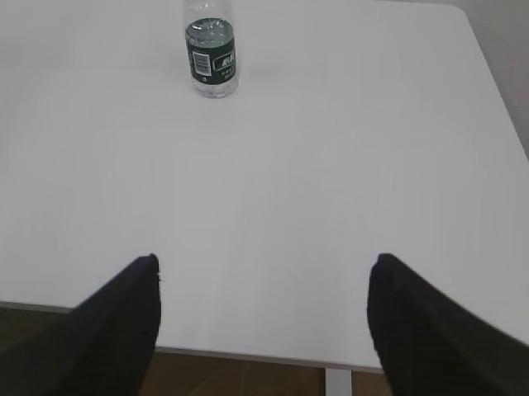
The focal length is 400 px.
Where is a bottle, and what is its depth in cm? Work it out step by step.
Location: (208, 18)
Edge pixels: (188, 50), (234, 46)
Size in pixels = sqrt((234 - 188)^2 + (50 - 46)^2) = 46 px
Real size ≈ 5.5 cm
Distance = focal length * real size / size in pixels = 400 * 5.5 / 46 = 47.8 cm
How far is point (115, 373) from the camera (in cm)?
8.8
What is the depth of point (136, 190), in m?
0.432
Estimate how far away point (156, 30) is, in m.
0.614
